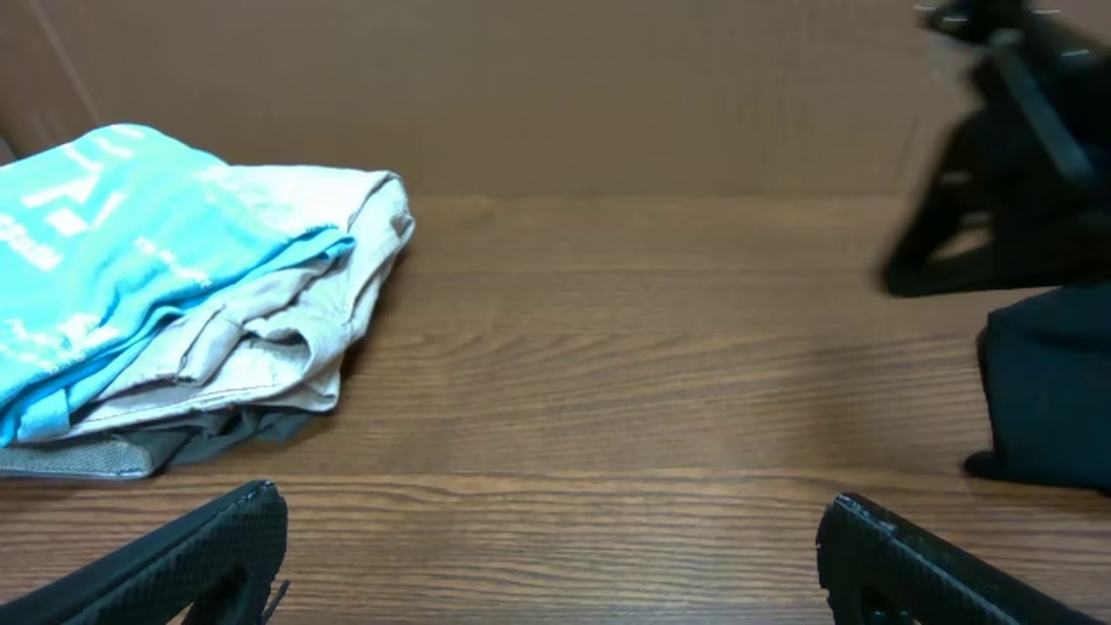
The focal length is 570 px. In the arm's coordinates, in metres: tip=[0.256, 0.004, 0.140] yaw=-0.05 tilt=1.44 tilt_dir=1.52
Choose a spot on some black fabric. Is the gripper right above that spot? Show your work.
Black fabric: at (1047, 335)
Where the gripper would land: below the image
Error right in the image ~ 0.343 m
Error up in the image ~ 0.254 m
Image right, in the arm's axes = (cos(yaw), sin(yaw)) = (cos(-0.05), sin(-0.05)) = (0.999, -0.050)
Image up, in the arm's axes = (-sin(yaw), cos(yaw)) = (0.050, 0.999)
Move = error right * image right + error up * image up = 0.343 * (0.999, -0.050) + 0.254 * (0.050, 0.999) = (0.355, 0.237) m
New position = tip + move = (0.256, 0.004) + (0.355, 0.237) = (0.611, 0.241) m
Length of the move = sqrt(0.355**2 + 0.237**2) = 0.427 m
Lined up (within 0.02 m)? 0.427 >= 0.02, so no
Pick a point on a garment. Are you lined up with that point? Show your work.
Garment: at (136, 231)
Where the gripper would land: below the image
Error right in the image ~ -0.245 m
Error up in the image ~ 0.237 m
Image right, in the arm's axes = (cos(yaw), sin(yaw)) = (cos(-0.05), sin(-0.05)) = (0.999, -0.050)
Image up, in the arm's axes = (-sin(yaw), cos(yaw)) = (0.050, 0.999)
Move = error right * image right + error up * image up = -0.245 * (0.999, -0.050) + 0.237 * (0.050, 0.999) = (-0.233, 0.249) m
New position = tip + move = (0.256, 0.004) + (-0.233, 0.249) = (0.023, 0.253) m
Length of the move = sqrt((-0.233)**2 + 0.249**2) = 0.341 m
Lined up (within 0.02 m)? 0.341 >= 0.02, so no
